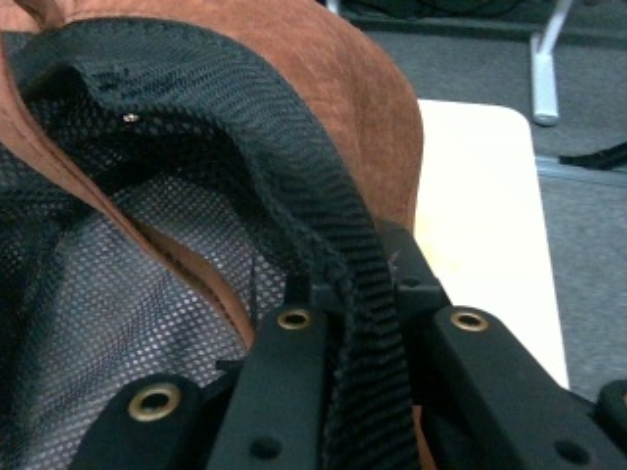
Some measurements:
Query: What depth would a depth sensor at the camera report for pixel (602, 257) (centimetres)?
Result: ~101 centimetres
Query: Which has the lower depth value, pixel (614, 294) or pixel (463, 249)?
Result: pixel (463, 249)
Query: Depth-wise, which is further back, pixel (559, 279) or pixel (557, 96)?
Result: pixel (557, 96)
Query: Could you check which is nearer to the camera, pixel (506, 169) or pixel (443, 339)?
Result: pixel (443, 339)
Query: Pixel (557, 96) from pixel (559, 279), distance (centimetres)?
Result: ~73 centimetres
